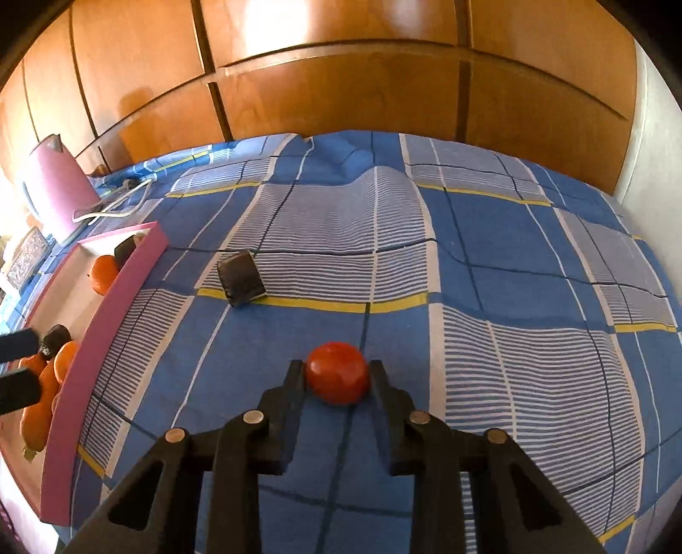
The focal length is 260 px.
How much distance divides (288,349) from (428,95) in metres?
0.381

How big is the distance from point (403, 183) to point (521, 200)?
0.139 metres

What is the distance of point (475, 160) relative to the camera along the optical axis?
25.7 cm

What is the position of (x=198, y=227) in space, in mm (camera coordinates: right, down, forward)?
(-141, -72, 238)

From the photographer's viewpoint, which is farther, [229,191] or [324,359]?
[229,191]

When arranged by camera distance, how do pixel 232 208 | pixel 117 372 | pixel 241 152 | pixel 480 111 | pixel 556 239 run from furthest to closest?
pixel 241 152 > pixel 480 111 > pixel 232 208 > pixel 556 239 > pixel 117 372

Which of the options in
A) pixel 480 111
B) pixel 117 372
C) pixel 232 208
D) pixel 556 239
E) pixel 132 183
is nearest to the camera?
pixel 117 372

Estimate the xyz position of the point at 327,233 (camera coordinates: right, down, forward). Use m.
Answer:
(-0.006, -0.051, 0.205)

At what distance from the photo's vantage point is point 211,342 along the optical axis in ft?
0.489

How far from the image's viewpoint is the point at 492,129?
287 mm

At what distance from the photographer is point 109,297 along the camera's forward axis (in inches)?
5.91

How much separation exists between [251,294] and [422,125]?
352 millimetres

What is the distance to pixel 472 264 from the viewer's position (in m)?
0.168

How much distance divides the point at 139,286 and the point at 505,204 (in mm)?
358

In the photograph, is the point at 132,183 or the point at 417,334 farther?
the point at 132,183

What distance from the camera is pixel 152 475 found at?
4.7 cm

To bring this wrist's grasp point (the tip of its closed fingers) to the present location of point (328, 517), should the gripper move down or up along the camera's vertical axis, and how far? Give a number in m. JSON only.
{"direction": "down", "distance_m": 0.057}

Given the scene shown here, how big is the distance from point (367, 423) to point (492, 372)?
0.217 ft

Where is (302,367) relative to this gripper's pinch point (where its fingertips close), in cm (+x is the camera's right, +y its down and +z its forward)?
(-1.6, -0.5, -1.5)

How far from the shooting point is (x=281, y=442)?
2.72 inches

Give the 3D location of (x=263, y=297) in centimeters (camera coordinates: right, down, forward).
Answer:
(-4.7, 0.0, 16.9)

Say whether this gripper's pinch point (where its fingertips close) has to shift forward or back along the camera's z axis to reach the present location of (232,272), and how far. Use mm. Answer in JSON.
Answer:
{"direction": "forward", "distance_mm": 20}

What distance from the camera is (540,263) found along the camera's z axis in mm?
162

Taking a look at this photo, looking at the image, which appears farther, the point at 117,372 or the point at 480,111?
the point at 480,111

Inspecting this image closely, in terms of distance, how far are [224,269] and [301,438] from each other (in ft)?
0.347

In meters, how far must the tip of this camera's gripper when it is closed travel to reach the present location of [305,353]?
0.021

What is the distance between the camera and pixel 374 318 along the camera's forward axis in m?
0.149
